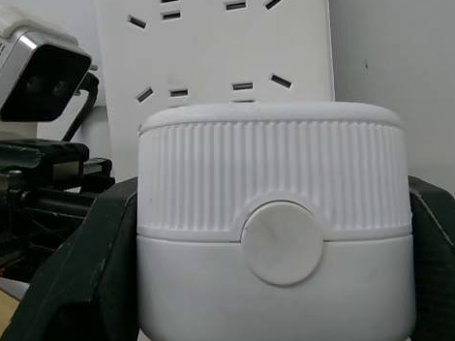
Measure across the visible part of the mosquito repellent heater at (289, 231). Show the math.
True size ≈ 5.2 cm
Endpoints: (138, 234), (410, 229)
Size in the image = √((410 - 138)² + (234 - 229)²) = 272 px
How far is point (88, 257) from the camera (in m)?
0.06
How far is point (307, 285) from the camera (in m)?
0.07
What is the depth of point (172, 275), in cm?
6.8
